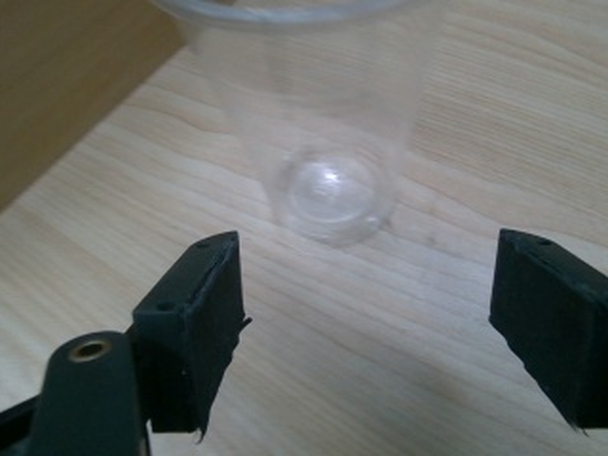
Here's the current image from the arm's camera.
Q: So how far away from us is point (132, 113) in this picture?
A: 19.8 cm
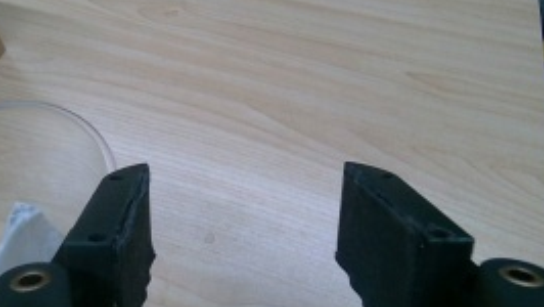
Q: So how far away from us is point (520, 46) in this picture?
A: 30.8 cm
